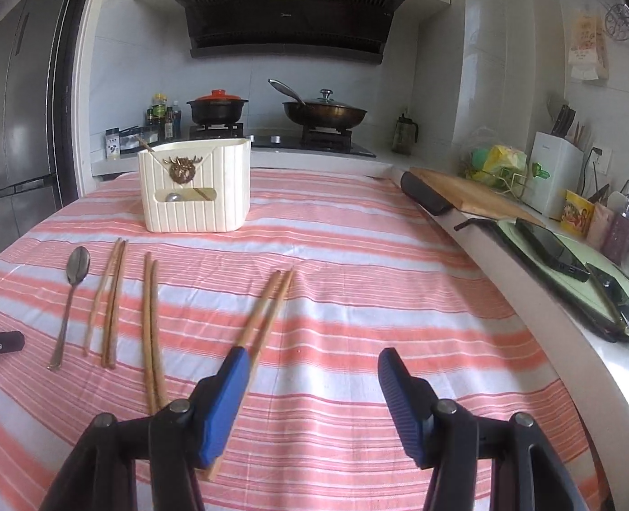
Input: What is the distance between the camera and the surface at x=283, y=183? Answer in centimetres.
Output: 65.6 centimetres
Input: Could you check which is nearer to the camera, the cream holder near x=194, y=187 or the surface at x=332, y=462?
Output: The surface at x=332, y=462
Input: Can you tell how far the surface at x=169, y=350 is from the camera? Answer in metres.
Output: 0.192 metres
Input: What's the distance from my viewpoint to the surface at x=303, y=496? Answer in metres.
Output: 0.107 metres
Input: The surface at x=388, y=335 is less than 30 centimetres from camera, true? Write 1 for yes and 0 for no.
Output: 1
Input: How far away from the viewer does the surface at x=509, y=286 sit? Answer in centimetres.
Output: 27.5 centimetres
